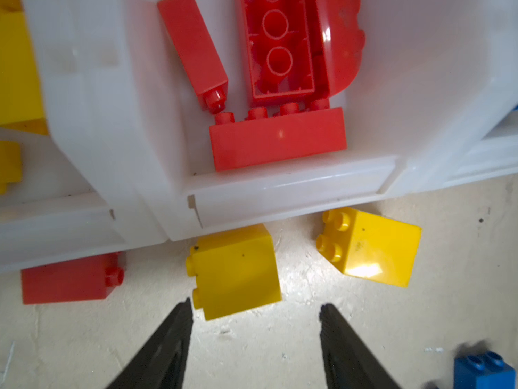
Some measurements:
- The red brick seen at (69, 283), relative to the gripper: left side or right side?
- Left.
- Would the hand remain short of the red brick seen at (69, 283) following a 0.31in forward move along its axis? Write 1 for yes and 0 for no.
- 1
